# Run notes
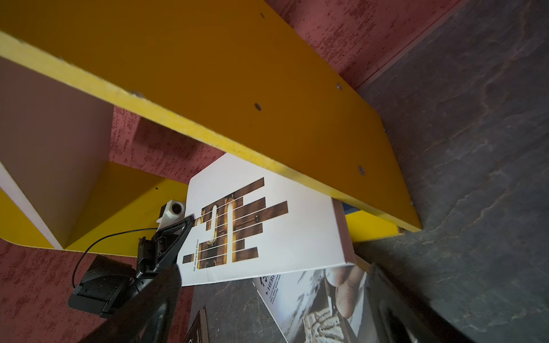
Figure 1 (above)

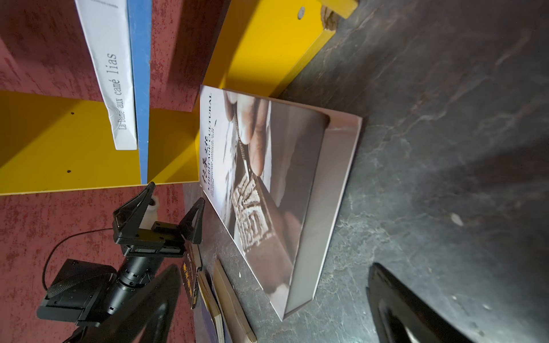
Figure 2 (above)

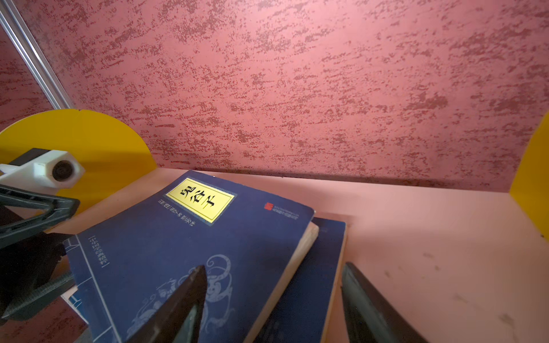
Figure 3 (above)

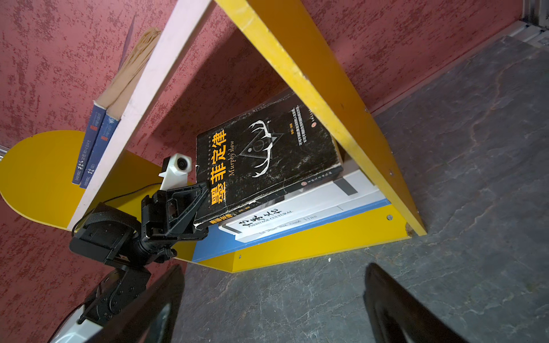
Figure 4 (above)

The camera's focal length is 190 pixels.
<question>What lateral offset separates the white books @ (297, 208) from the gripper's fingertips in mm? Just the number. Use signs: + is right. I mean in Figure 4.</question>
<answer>35</answer>
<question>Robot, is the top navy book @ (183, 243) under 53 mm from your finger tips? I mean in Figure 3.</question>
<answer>No</answer>
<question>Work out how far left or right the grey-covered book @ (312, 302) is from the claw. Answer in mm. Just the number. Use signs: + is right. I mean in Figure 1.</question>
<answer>63</answer>
